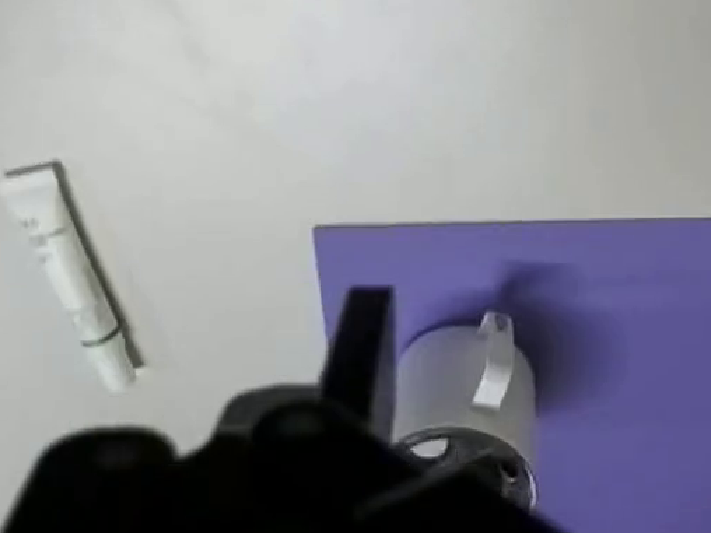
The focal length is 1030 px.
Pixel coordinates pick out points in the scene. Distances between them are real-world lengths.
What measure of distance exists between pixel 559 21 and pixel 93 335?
12.63 inches

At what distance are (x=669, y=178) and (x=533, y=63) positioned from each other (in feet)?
0.323

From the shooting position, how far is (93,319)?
61.6 centimetres

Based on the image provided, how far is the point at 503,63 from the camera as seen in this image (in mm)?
518

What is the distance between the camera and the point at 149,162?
1.897 ft

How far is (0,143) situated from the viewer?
1.921 ft

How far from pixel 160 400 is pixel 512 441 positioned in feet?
0.805

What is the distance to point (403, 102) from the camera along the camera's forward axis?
53.7cm

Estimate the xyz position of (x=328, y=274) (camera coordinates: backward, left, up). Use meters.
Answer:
(-0.598, 0.014, -0.005)

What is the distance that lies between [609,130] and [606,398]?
17.5 cm

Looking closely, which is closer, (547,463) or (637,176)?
(637,176)

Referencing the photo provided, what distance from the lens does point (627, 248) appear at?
1.840ft

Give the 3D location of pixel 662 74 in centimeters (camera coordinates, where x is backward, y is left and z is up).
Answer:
(-50.8, -15.8, 9.8)

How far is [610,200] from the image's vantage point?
548 millimetres

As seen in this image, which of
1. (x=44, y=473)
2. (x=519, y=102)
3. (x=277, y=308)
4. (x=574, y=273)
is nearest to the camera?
(x=44, y=473)

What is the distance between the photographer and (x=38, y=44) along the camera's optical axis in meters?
0.552

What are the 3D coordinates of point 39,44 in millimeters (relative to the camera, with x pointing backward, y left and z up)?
(-552, 162, 116)

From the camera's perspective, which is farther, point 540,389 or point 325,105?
point 540,389

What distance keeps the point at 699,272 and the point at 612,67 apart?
0.436 feet

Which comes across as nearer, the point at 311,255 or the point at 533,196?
the point at 533,196

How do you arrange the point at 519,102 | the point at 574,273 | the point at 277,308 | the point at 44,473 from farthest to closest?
the point at 277,308 > the point at 574,273 > the point at 519,102 > the point at 44,473

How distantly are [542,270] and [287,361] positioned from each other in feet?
0.546

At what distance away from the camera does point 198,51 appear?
1.772ft
